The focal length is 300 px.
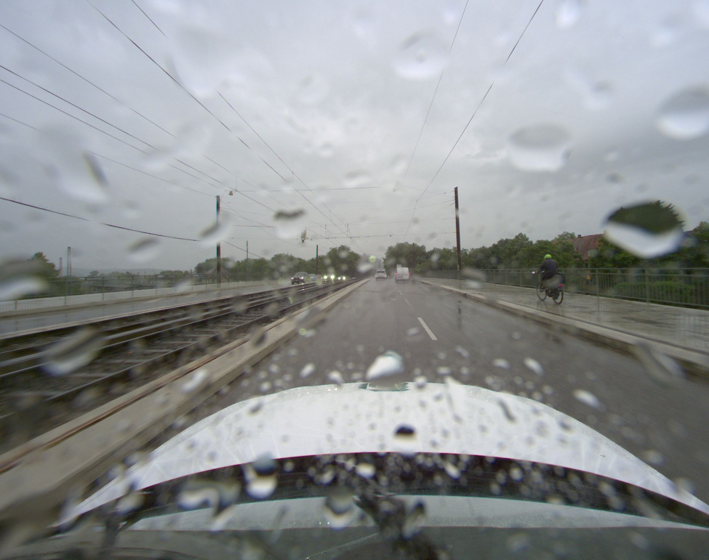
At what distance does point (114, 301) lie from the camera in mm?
19447

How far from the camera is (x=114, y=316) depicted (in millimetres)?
10860

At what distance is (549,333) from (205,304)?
44.6ft

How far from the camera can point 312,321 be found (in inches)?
359

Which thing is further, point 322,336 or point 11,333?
point 11,333

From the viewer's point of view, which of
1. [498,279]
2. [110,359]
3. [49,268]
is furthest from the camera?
[49,268]

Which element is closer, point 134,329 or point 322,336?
point 322,336

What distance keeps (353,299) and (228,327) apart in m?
8.10

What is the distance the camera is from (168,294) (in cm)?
2401

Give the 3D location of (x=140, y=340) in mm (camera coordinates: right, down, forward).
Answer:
(-4410, 1222, 6800)

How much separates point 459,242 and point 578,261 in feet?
135

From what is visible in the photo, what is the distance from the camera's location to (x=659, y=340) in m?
5.02

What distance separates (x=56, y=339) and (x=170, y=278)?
26.0 meters

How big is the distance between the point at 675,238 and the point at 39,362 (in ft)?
249

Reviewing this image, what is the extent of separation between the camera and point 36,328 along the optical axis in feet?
30.0

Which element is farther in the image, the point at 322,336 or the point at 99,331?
the point at 99,331

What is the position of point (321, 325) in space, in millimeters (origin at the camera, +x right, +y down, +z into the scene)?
(-871, 1215, 8582)

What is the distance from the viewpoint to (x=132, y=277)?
26.6 metres

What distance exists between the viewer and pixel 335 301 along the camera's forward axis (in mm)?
13597

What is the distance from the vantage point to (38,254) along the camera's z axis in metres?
83.3

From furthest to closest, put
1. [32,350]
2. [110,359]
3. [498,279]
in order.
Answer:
[498,279]
[32,350]
[110,359]

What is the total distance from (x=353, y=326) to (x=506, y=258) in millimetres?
76786

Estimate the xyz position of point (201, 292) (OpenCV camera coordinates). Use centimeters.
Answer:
(-1322, 103, 2795)
